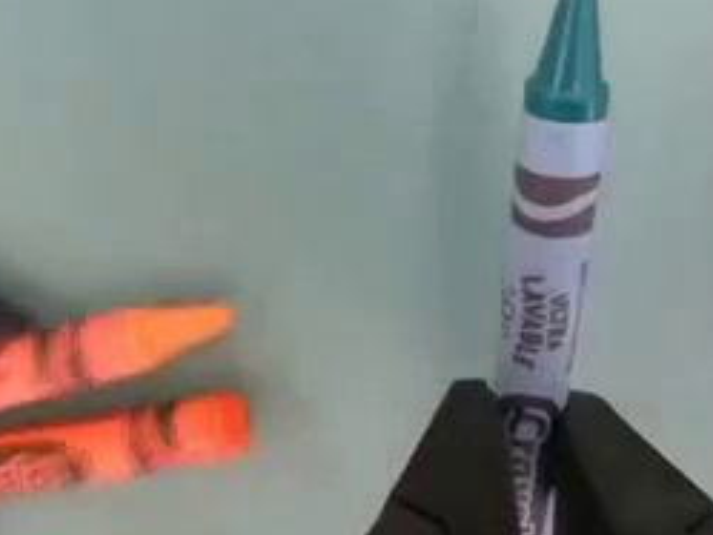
**Camera-to-pixel (531, 413) range, in cm? No need to be exact. Say it as you would aloud.**
Ten centimetres.

**Camera-to-blue-grey crayon at pixel (554, 190) range, in cm? No need to be exact. Say it as you would aloud.**
Nine centimetres.

**Camera-to-pixel (370, 304) range, in cm? No need to be exact. Say it as you would aloud.**
Twelve centimetres.

**Camera-to-pixel (170, 296) range, in cm? No need to be exact. Say it as you would aloud.**
Twelve centimetres.

**Camera-to-pixel (64, 98) range, in cm? No need to be exact. Say it as you would aloud.**
Eleven centimetres.

**Camera-to-pixel (41, 527) range, in cm? No need to be exact. Say it as you would aloud.**
Thirteen centimetres.

